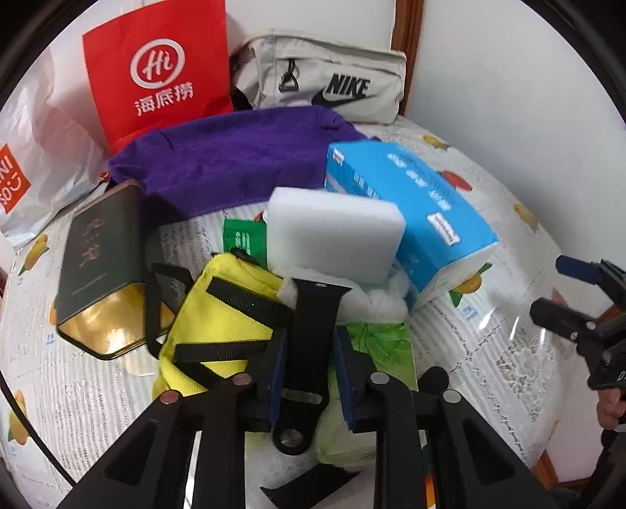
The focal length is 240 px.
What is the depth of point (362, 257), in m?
0.140
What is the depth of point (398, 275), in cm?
15.4
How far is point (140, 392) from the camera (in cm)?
11.8
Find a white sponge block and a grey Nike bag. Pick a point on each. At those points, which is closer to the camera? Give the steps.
White sponge block: pixel (340, 235), depth ≈ 13.4 cm
Grey Nike bag: pixel (283, 67), depth ≈ 28.8 cm
Compare the depths: 13.4 < 28.8
Closer to the camera: white sponge block
